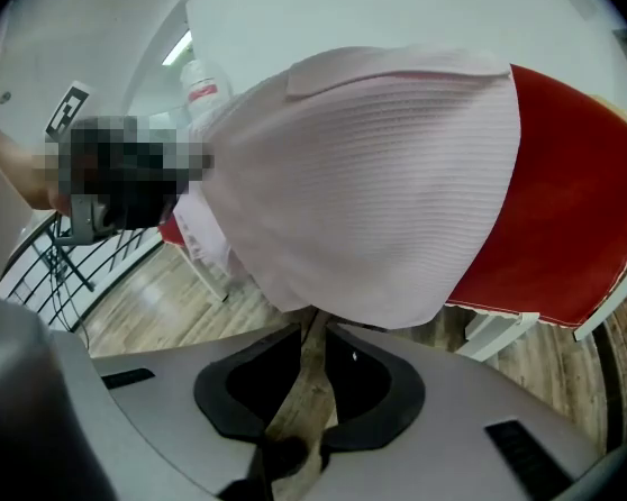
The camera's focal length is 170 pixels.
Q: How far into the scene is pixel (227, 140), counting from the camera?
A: ~156 millimeters.
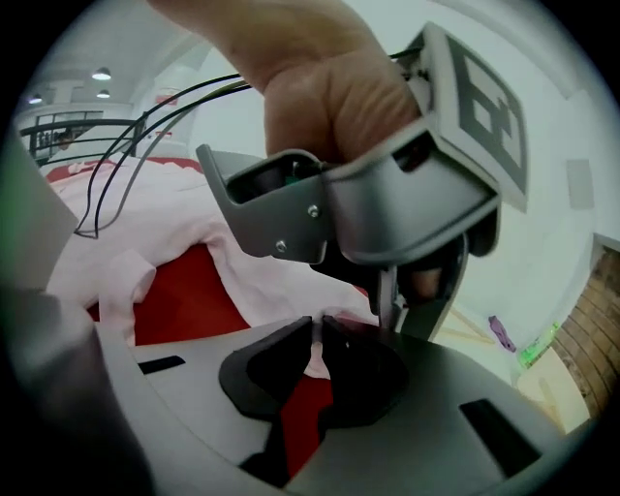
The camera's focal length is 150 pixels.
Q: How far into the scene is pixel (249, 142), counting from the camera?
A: ~517 millimeters.
